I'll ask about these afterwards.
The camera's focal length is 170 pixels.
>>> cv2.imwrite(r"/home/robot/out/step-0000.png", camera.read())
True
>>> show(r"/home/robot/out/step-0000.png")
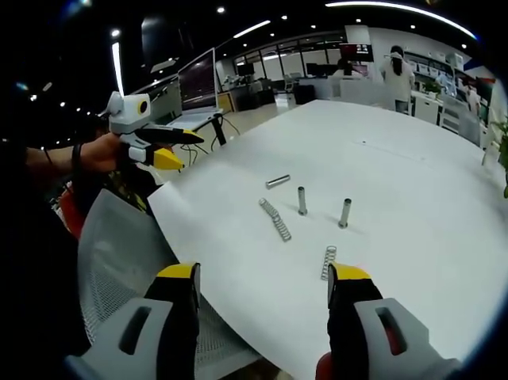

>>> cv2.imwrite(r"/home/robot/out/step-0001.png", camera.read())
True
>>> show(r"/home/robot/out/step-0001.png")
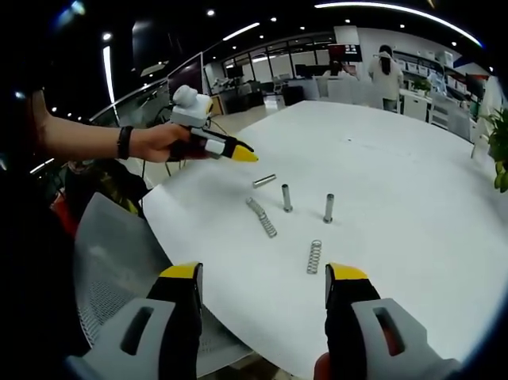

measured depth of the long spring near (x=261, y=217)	31.0 cm
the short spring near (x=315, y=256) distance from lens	23.0 cm
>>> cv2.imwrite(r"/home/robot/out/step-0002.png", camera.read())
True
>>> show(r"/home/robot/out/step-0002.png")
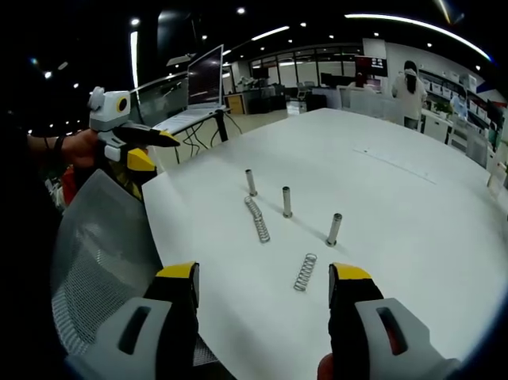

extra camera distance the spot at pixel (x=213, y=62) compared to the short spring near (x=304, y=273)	25.4 cm
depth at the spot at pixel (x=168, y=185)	44.5 cm
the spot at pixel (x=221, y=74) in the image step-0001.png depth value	482.0 cm
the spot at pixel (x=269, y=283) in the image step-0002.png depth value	19.7 cm
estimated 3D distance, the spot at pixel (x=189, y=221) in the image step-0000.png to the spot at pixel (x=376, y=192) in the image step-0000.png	41.6 cm
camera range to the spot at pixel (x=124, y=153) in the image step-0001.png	23.2 cm
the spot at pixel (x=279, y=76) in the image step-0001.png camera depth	464.2 cm
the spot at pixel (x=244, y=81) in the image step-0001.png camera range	485.9 cm
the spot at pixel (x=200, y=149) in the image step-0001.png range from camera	30.5 cm
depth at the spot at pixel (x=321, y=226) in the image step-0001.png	27.2 cm
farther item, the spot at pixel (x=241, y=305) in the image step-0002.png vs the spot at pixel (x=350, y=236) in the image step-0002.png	The spot at pixel (x=350, y=236) in the image step-0002.png
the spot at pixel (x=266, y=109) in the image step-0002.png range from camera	465.2 cm
